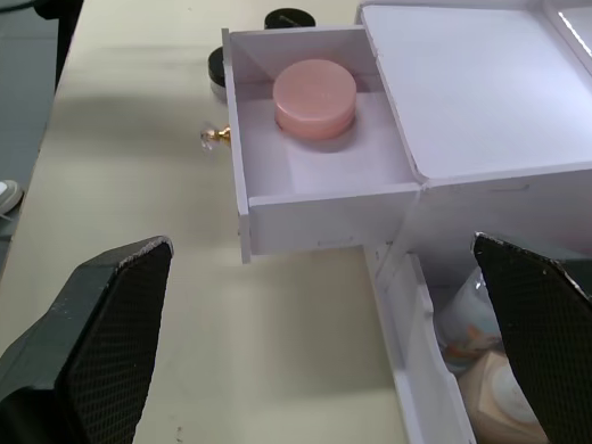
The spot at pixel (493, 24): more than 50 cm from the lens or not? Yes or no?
No.

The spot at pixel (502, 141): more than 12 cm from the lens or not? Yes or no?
Yes.

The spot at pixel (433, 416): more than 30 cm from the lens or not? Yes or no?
No.

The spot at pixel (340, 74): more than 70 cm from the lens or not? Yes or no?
No.

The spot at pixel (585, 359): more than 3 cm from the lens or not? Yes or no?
Yes.

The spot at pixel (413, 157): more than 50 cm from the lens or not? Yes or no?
No.

